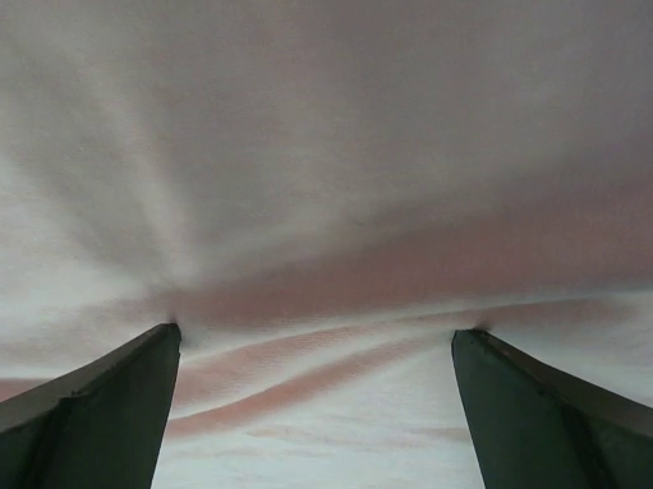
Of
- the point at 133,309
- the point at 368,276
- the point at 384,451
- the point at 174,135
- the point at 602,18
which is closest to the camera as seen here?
the point at 602,18

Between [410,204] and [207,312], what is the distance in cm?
7.4

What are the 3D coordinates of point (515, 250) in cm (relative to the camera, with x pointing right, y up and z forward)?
(4.6, -0.2, 12.2)

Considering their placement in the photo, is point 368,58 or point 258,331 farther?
point 258,331

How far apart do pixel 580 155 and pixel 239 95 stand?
70 mm

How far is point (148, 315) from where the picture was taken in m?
0.159

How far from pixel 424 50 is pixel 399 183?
3.0 cm

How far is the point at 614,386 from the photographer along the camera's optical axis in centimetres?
15.8

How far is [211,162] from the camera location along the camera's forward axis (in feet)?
0.376

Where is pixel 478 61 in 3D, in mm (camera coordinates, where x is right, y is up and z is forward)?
(27, 33, 91)

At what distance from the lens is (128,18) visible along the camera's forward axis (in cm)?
9.3

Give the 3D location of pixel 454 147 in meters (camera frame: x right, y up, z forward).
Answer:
(0.026, 0.020, 0.104)

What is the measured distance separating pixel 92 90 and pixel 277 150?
0.132ft

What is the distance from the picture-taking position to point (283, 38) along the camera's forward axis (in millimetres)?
93

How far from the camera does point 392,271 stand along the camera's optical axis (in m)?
0.133

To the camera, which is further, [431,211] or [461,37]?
[431,211]

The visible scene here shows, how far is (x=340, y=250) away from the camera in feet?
0.425

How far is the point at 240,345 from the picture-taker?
0.539ft

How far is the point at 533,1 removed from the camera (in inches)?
3.28

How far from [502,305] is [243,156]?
0.079 meters

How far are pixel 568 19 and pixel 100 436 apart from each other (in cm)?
11.2

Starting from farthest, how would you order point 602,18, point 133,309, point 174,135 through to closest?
point 133,309 → point 174,135 → point 602,18

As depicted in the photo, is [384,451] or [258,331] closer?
[258,331]
